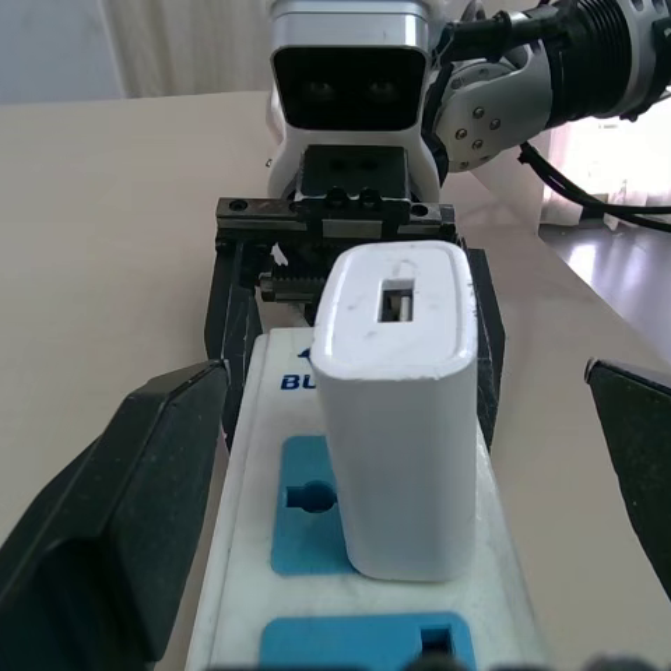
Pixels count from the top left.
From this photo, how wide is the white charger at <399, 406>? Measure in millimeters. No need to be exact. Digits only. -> 23
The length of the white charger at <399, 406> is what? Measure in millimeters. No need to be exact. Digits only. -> 60
